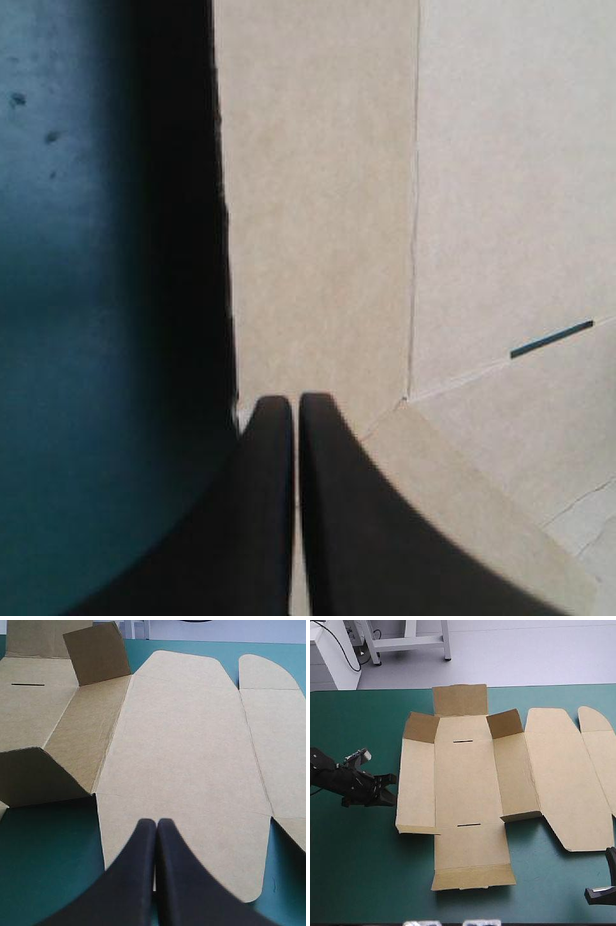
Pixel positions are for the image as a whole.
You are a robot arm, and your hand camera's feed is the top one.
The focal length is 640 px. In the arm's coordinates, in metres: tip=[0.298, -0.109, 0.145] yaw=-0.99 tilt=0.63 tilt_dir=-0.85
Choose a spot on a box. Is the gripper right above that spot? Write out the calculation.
Box: at (528, 192)
Where the gripper would land: (137, 329)
Offset right in the image ~ 0.167 m
Offset up in the image ~ 0.022 m
Image right, in the arm's axes = (cos(yaw), sin(yaw)) = (cos(-0.99), sin(-0.99)) = (0.549, -0.836)
Image up, in the arm's axes = (-sin(yaw), cos(yaw)) = (0.836, 0.549)
Move = offset right * image right + offset up * image up = 0.167 * (0.549, -0.836) + 0.022 * (0.836, 0.549) = (0.110, -0.128) m
Target = tip + move = (0.298, -0.109) + (0.110, -0.128) = (0.408, -0.237) m
Distance to move = sqrt(0.110**2 + (-0.128)**2) = 0.169 m
Lined up (within 0.02 m)? 0.169 >= 0.02, so no
